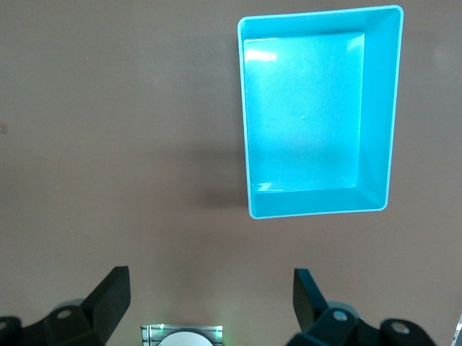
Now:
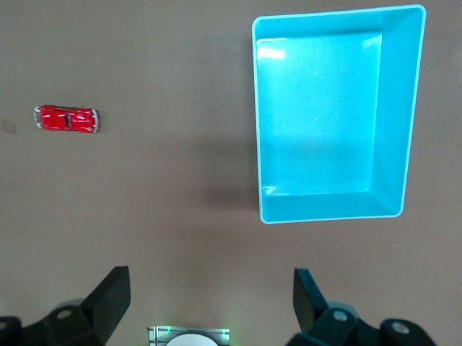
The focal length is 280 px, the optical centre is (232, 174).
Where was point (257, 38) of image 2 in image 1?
[243, 38]
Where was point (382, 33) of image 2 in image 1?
[365, 33]
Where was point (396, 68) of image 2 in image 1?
[378, 66]
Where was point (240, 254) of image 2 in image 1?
[231, 251]
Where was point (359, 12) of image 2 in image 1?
[340, 13]
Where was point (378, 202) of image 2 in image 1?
[364, 197]
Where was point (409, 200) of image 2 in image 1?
[395, 195]
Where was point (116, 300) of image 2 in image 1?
on the gripper
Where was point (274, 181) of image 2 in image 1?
[263, 178]
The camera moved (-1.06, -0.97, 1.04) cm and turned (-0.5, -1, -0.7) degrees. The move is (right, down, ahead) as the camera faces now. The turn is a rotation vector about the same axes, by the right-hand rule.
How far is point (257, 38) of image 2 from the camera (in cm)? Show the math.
In image 1: (243, 38)
Lens distortion: small
With the camera's turn undone = (243, 38) rotated by (0.5, 1, 0.7) degrees = (250, 35)
Disparity in x = 250 - 257 = -7 px, too small to triangulate
Depth by eye ~ 47.7 cm
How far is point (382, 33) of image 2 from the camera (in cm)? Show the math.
In image 1: (365, 33)
Lens distortion: small
With the camera's turn undone = (365, 33) rotated by (0.5, 1, 0.7) degrees = (373, 30)
Disparity in x = 373 - 382 = -9 px, too small to triangulate
Depth by eye ~ 47.4 cm
